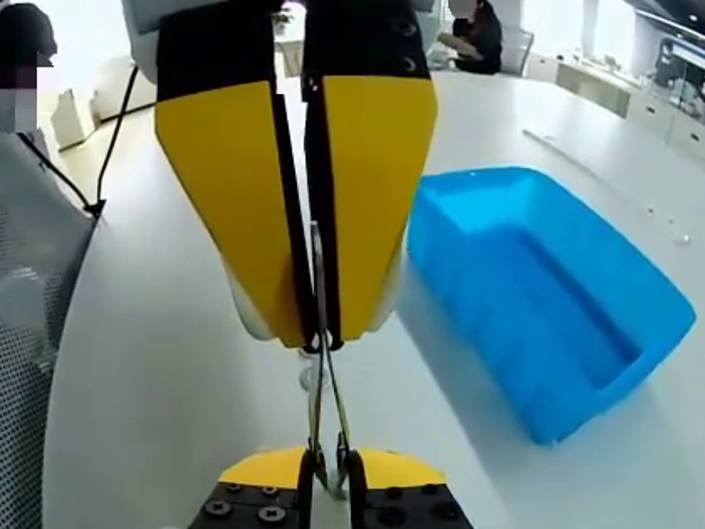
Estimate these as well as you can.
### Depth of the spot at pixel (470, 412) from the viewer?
~153 mm

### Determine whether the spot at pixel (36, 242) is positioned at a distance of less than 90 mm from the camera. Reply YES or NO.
NO

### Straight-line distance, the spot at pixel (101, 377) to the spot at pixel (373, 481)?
~169 mm

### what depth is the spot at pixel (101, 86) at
~3139 mm

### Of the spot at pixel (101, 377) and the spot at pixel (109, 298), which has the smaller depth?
the spot at pixel (101, 377)

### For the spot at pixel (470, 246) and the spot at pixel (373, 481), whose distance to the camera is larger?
the spot at pixel (470, 246)

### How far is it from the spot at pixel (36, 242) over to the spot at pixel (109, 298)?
~100 mm

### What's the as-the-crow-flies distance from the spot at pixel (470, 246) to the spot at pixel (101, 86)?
~4828 mm

